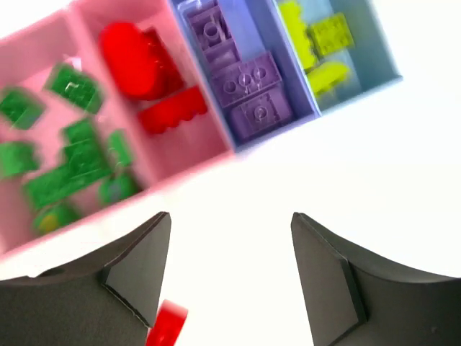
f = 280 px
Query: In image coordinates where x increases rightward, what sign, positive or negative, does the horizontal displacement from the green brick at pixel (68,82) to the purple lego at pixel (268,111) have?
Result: positive
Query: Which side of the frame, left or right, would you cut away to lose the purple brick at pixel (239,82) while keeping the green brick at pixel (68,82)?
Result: right
